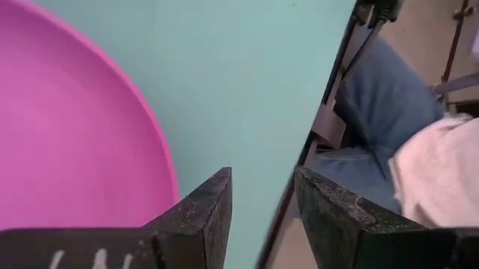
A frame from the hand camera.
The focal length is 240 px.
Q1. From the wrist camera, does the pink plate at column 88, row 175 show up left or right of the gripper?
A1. left

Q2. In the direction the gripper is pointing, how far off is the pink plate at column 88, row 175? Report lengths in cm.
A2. 1.1 centimeters

